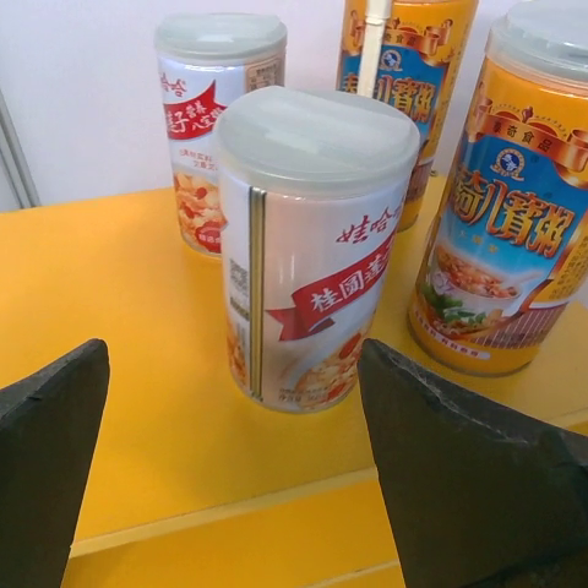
(1) Where along the depth axis is the tall can near (x=315, y=170), counting from the camera, in cm?
Solution: 13.7 cm.
(2) What's the distance to the tin near (x=426, y=31) from the camera position, in cm?
Solution: 22.5 cm.
(3) Should the end effector go left or right so it's aligned with the tall can near (x=315, y=170)?
Solution: Right.
